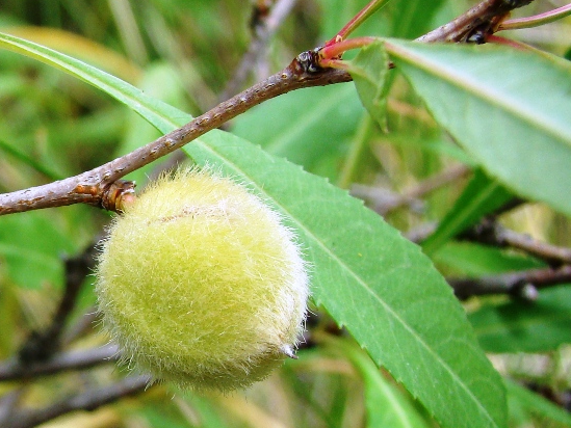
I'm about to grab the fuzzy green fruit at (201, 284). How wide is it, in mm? 19 mm.
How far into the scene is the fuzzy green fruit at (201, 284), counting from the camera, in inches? 3.7 in.
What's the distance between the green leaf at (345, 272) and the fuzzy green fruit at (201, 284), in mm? 20 mm.
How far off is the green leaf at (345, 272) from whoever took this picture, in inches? 4.2 in.
